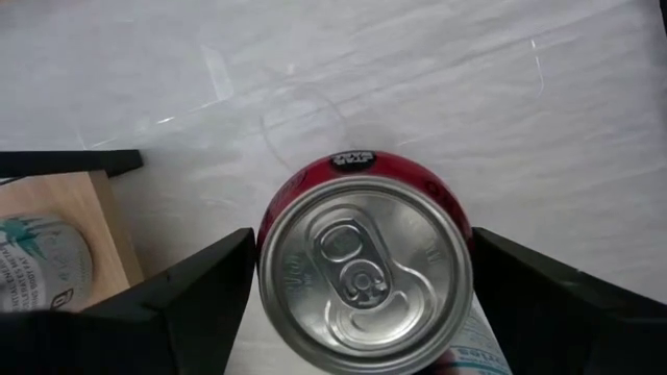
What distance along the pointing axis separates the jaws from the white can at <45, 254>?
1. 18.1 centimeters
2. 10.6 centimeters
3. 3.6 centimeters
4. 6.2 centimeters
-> 3
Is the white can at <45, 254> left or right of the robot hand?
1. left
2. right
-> 1
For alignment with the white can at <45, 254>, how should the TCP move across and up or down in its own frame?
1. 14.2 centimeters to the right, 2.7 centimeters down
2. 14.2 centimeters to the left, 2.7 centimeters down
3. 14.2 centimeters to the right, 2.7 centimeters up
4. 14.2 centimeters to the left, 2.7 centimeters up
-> 2
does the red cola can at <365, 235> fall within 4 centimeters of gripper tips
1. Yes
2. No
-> 1
